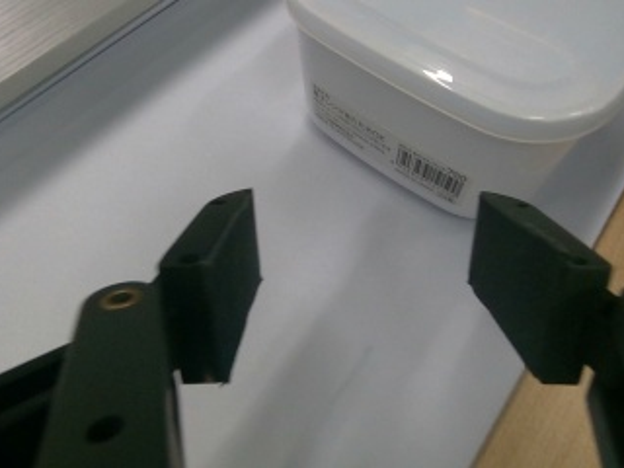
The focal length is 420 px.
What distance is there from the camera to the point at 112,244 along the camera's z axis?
6.63 inches

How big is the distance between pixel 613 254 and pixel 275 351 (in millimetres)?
145

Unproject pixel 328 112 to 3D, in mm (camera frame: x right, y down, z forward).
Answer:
(7, -50, 173)

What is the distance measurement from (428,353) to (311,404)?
0.139 feet

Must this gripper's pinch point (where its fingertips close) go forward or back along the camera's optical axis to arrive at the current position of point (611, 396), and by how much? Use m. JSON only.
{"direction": "back", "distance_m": 0.047}

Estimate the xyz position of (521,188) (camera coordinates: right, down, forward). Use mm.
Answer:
(72, -16, 141)

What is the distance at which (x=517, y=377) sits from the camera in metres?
0.137

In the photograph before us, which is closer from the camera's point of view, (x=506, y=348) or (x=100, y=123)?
(x=506, y=348)

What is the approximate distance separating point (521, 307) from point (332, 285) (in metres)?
0.079

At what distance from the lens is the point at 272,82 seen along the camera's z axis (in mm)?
208

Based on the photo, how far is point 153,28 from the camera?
23.1 centimetres

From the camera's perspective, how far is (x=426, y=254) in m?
0.159

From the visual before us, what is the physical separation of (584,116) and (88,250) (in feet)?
0.573

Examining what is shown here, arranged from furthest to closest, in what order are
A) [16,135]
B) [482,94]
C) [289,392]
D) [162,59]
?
[162,59]
[16,135]
[289,392]
[482,94]

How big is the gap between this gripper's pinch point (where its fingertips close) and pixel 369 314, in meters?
0.047

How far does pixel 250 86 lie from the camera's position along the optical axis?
20.7cm

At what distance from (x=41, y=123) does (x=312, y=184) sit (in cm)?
13.0

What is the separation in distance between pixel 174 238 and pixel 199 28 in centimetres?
12.8

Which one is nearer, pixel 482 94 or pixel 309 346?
pixel 482 94

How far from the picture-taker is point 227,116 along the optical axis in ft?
0.652

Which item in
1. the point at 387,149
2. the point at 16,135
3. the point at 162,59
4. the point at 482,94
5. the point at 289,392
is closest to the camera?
the point at 482,94

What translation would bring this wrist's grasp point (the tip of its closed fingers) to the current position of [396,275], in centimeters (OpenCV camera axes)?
(1.5, 1.4, 4.5)

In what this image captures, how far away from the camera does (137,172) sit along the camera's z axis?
185mm

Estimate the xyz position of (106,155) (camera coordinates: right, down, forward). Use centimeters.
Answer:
(-9.0, -3.5, 19.0)

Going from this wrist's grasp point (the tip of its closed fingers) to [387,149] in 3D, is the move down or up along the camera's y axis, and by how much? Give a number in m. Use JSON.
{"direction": "up", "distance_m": 0.035}

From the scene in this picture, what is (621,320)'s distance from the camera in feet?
0.213

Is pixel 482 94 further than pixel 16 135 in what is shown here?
No
